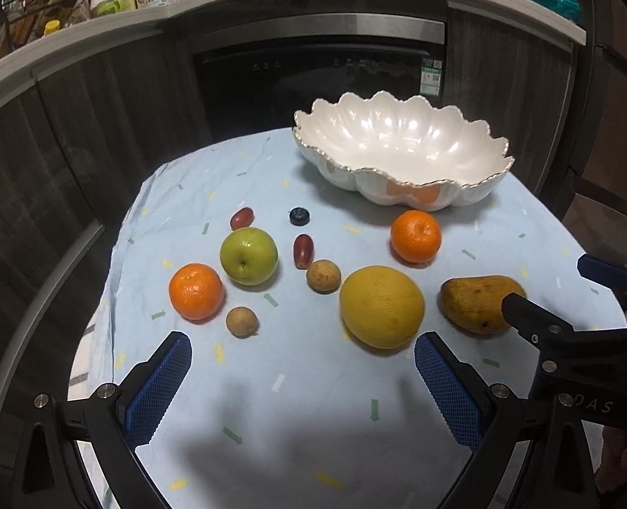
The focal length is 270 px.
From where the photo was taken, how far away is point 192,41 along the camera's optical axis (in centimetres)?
46.5

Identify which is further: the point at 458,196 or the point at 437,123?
the point at 437,123

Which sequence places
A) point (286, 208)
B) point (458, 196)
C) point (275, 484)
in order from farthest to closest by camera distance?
1. point (286, 208)
2. point (458, 196)
3. point (275, 484)

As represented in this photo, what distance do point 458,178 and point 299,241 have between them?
0.24 meters

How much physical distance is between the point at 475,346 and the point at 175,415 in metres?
0.23

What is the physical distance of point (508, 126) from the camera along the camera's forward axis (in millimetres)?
450

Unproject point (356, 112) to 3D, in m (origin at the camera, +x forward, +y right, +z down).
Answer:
(0.388, 0.070, -0.225)

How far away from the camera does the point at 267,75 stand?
20.52 inches

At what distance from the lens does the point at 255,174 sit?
0.35 m

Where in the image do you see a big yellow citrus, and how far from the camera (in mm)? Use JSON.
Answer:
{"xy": [381, 307], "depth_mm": 156}

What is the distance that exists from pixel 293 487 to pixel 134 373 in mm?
122

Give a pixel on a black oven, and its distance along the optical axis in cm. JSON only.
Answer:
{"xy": [319, 79], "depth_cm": 50.9}

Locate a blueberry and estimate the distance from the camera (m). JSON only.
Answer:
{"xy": [299, 215], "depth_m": 0.275}

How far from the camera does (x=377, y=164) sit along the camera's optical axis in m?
0.35

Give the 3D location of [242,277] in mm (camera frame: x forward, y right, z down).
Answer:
(209, -56, 18)

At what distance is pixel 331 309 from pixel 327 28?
1.785 feet

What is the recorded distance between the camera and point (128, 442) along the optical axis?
0.153ft

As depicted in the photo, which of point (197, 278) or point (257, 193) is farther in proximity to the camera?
point (257, 193)

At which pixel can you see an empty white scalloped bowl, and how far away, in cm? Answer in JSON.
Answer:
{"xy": [399, 150], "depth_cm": 37.6}

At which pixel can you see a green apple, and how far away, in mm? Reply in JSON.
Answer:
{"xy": [248, 256], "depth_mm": 204}

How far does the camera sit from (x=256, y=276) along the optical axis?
0.21 metres

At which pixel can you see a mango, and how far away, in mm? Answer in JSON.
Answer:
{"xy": [476, 303], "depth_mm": 169}

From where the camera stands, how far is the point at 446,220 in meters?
0.27
